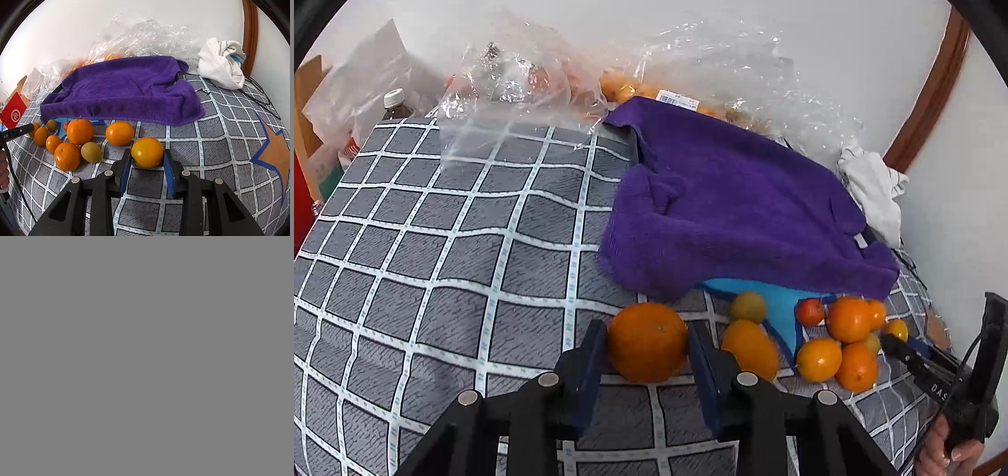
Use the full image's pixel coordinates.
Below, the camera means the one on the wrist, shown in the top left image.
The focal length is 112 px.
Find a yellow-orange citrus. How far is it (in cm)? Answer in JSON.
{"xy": [147, 152], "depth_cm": 10.0}
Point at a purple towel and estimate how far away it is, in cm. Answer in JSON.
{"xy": [125, 87], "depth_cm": 22.8}
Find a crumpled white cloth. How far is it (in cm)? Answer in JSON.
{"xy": [220, 63], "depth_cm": 17.8}
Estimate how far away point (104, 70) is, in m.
0.30
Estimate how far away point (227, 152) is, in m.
0.11
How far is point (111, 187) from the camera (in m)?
0.06
